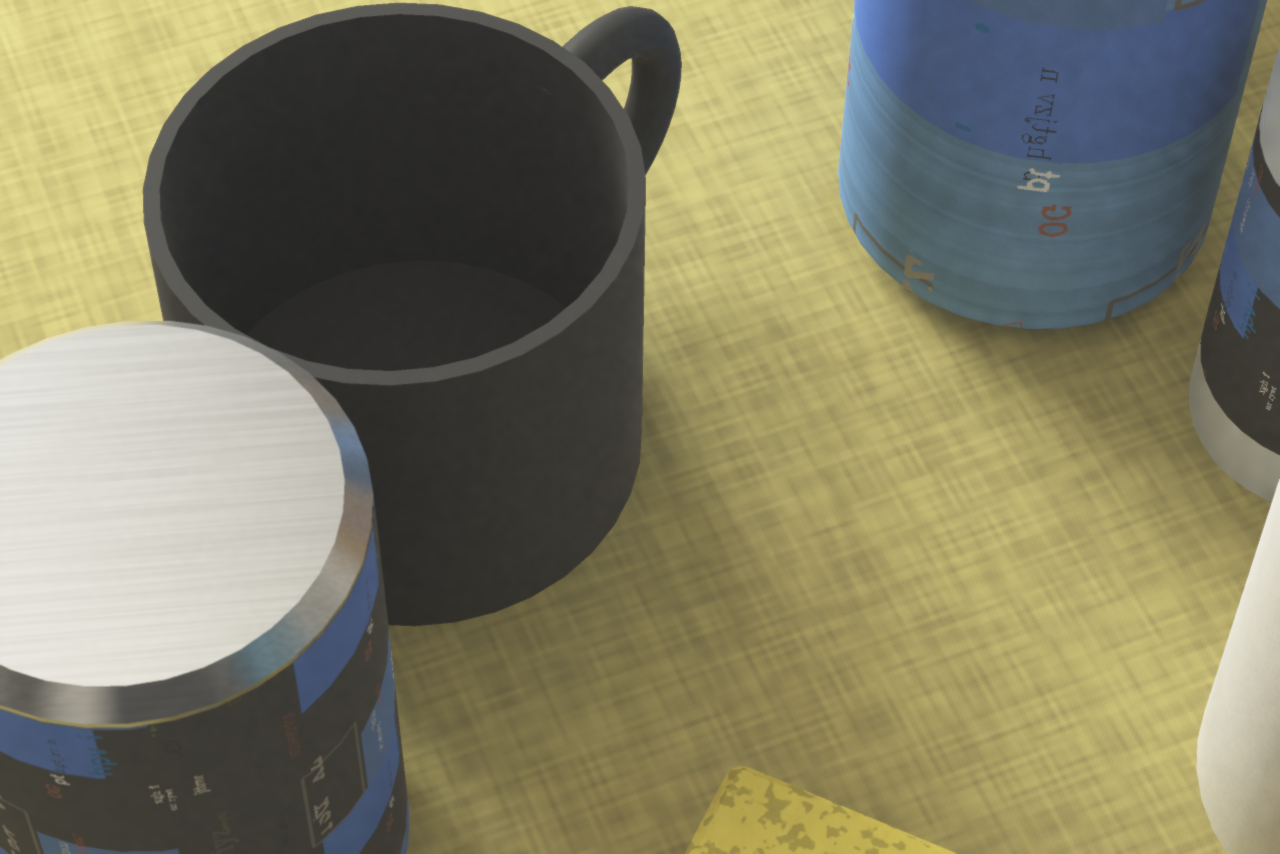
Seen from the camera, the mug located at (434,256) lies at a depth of 60.4 cm.
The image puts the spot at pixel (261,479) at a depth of 44.3 cm.
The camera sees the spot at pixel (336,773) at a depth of 46.5 cm.
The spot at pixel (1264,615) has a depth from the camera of 48.6 cm.
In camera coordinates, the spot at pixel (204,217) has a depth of 55.4 cm.
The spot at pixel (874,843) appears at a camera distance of 50.1 cm.
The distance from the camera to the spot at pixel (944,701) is 54.9 cm.
